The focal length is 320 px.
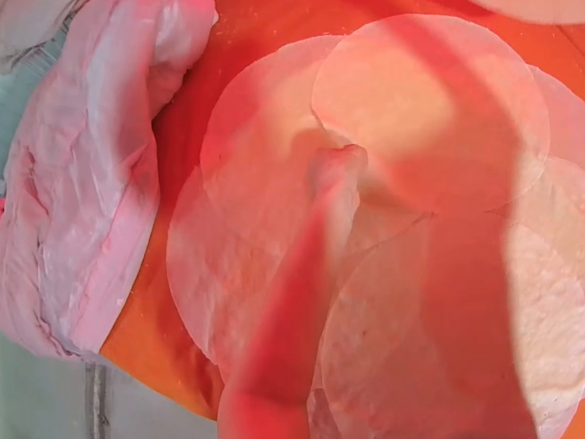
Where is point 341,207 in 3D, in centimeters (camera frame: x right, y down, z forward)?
(4.5, -1.1, 29.7)

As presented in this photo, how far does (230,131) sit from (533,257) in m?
0.478

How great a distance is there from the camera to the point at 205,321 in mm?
419

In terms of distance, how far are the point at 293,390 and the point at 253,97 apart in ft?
1.414

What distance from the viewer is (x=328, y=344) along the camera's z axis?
14.59 inches

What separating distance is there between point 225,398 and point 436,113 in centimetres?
43.3

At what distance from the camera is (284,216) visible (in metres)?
0.427

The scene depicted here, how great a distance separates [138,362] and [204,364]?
5.14 inches

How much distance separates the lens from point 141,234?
463 mm

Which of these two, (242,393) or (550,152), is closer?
(242,393)

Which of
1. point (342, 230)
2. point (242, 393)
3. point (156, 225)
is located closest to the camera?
point (242, 393)

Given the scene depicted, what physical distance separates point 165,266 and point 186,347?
0.403ft

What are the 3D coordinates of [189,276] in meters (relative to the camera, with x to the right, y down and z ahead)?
(-0.152, 0.077, 0.446)

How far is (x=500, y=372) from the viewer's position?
0.303 meters

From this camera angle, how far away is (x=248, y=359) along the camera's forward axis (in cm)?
22.5

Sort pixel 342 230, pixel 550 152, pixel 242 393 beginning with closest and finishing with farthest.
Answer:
pixel 242 393 → pixel 342 230 → pixel 550 152

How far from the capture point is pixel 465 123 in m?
0.396

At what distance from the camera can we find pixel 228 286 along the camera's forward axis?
42.4 centimetres

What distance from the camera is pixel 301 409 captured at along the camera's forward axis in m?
0.232

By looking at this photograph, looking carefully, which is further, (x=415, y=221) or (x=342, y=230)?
(x=415, y=221)

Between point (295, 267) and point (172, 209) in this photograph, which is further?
point (172, 209)

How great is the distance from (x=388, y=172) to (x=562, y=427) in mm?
443

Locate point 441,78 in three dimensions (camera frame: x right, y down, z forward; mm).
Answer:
(216, -226, 423)
